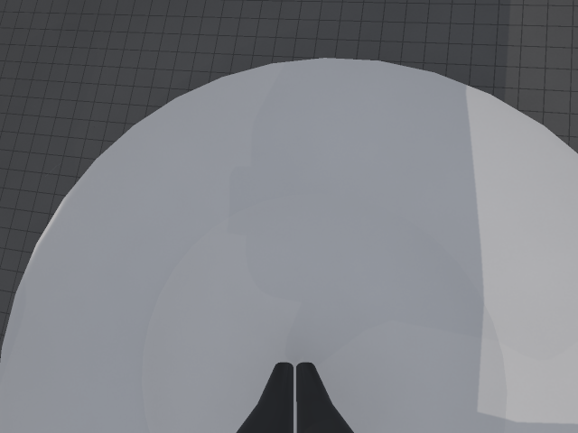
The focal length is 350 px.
> I'd like the distance from the camera to the plate at x=310, y=261. Measure in inches. Tell me briefly.
Looks like 5.4 in.
> Between the surface at x=239, y=61 and the surface at x=295, y=63, which is nearer the lens? Answer in a sentence.
The nearer one is the surface at x=295, y=63.
> Between the surface at x=550, y=31 and the plate at x=310, y=261, how far is it, in inches? Answer in a sentence.
It comes to 5.3 in.
> Let me know the depth of the surface at x=550, y=31. Measure in inches. Tell me briefly.
About 5.6 in.
> Give me the range from the camera to the surface at x=369, y=19. Measure in inches. Tell me briefly.
6.1 in.
> Compared with the surface at x=137, y=17, is the surface at x=121, y=390 farther from the camera?
no
